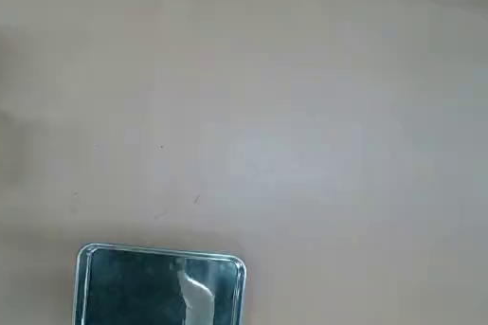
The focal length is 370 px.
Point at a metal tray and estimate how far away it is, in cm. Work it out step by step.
Position in the image: (159, 308)
Edges: (74, 304), (240, 319)
Size in pixels = sqrt((240 - 74)^2 + (319 - 304)^2) = 167 px
Actual size: about 26.5 cm
Depth = focal length * actual size / size in pixels = 370 * 26.5 / 167 = 58.7 cm
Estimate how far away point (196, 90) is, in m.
0.58
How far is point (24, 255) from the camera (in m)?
0.58
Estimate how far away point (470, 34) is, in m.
0.60
